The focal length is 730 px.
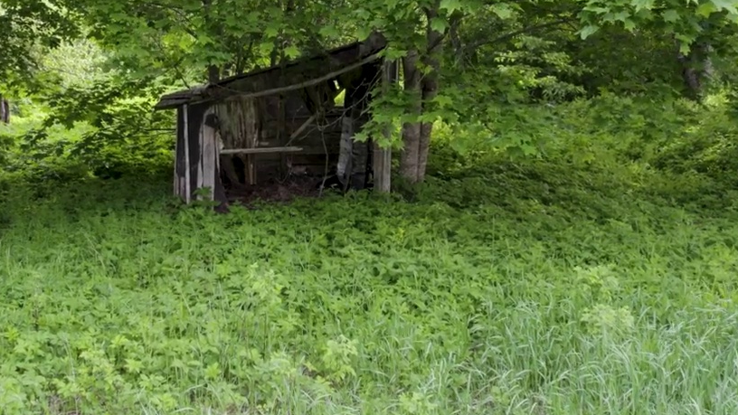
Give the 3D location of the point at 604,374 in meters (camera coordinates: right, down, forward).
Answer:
(1.33, 0.95, 4.38)

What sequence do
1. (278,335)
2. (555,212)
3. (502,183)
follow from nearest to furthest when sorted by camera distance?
(278,335)
(555,212)
(502,183)

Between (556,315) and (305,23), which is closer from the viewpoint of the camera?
(556,315)

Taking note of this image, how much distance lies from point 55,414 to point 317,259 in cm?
282

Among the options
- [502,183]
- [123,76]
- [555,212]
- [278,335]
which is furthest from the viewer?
[502,183]

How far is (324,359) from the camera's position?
4.57 m

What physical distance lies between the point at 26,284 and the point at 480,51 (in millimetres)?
5884

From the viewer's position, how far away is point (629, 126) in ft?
23.2

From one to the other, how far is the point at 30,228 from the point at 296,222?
2.75m

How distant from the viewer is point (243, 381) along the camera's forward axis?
463cm

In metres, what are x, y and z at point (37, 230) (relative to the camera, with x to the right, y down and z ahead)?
(-3.37, 0.24, 7.12)

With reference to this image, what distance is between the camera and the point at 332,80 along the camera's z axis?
958 cm

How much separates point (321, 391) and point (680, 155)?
8974 millimetres

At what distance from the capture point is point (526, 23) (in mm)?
8306

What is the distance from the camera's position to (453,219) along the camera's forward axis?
25.0 ft

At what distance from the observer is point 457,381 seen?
4.59 m

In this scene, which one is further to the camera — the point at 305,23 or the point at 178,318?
the point at 305,23

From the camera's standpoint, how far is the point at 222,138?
847cm

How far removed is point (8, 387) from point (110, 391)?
59 cm

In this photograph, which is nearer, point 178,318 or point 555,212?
point 178,318

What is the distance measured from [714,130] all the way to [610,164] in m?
2.39

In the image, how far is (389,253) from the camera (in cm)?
656

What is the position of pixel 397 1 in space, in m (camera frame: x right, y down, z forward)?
(0.22, -1.59, 5.58)
